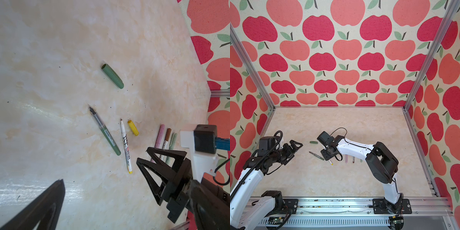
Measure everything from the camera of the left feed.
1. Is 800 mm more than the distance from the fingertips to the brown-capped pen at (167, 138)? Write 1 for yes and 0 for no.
1
